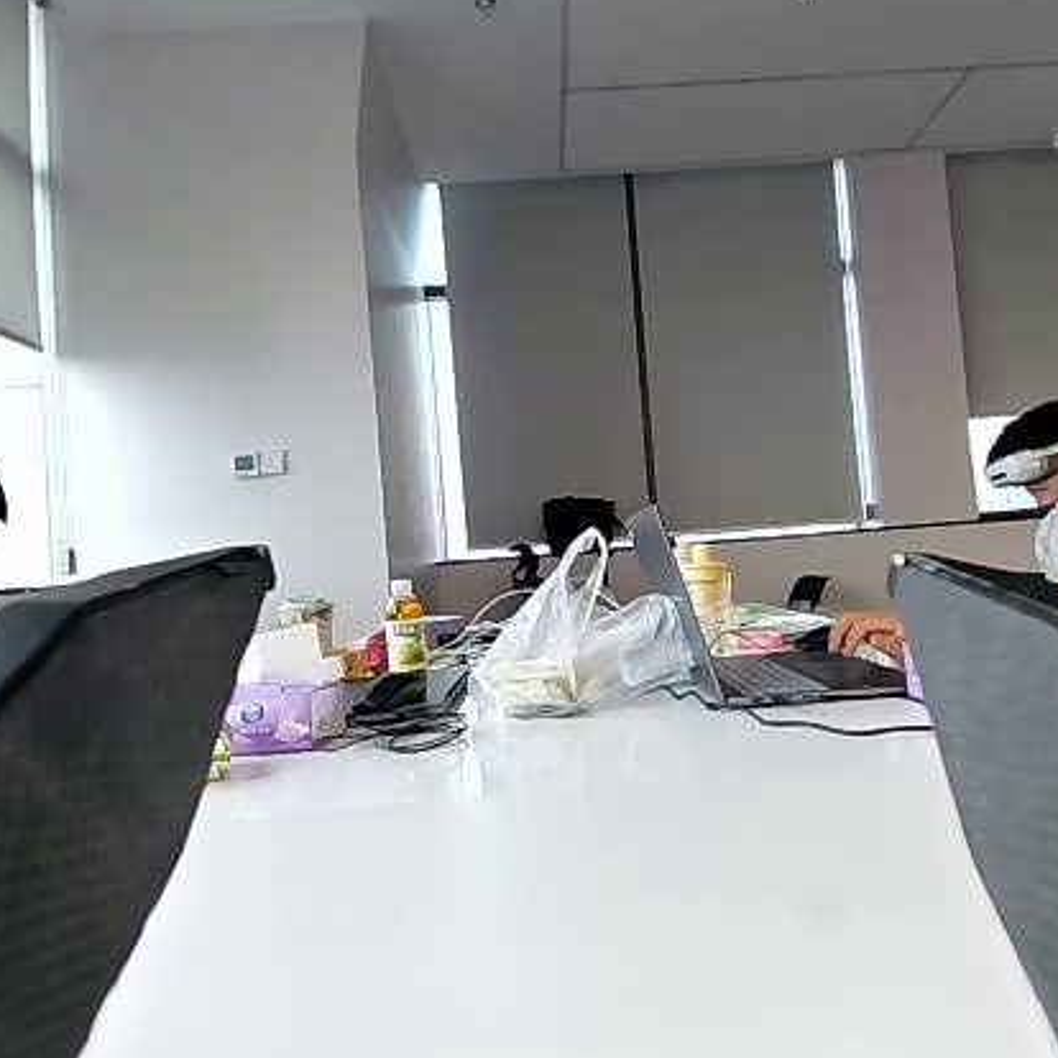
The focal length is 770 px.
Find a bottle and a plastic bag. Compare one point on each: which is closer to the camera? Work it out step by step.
Bottle: pixel (402, 624), depth ~ 116.9 cm
Plastic bag: pixel (566, 655), depth ~ 92.8 cm
Comparison: 92.8 < 116.9
Answer: plastic bag
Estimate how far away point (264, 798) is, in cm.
65.6
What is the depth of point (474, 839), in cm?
51.1
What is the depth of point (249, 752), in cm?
81.9
